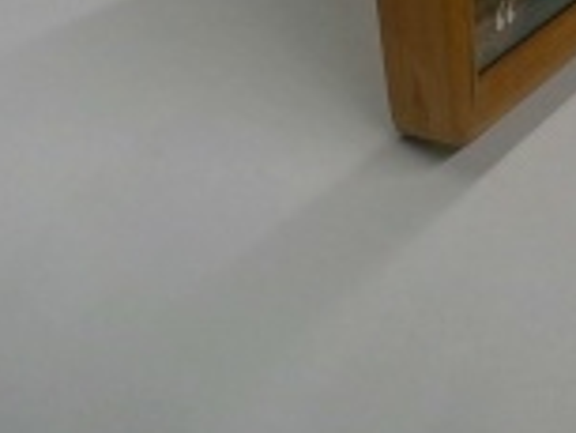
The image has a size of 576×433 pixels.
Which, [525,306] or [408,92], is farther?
[408,92]

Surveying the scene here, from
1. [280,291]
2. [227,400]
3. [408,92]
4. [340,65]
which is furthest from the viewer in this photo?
[340,65]

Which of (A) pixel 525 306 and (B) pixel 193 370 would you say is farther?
(A) pixel 525 306

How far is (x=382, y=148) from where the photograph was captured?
0.222 meters

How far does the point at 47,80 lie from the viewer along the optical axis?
21.6 cm

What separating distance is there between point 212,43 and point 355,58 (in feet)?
0.142

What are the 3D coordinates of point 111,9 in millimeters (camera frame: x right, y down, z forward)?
(-54, -63, 244)

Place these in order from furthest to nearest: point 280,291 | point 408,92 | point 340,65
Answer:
point 340,65 > point 408,92 > point 280,291

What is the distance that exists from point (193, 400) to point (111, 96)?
94 millimetres

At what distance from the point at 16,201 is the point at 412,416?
10.0cm

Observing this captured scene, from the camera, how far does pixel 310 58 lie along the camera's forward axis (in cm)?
24.4

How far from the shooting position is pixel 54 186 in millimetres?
191

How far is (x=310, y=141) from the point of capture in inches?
8.60

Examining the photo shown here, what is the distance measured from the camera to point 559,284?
19.9 cm

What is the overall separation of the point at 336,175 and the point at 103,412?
8.9 cm

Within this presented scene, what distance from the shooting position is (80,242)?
0.181 m

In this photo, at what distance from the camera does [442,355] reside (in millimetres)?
178

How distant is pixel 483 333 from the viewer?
0.185 m

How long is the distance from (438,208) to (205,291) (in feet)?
0.218

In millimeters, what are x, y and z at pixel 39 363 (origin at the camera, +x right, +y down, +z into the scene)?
(-49, 29, 159)

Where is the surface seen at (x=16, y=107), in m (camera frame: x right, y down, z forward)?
(-0.071, -0.028, 0.207)

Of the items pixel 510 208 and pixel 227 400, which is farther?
pixel 510 208

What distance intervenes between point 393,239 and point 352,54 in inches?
2.92
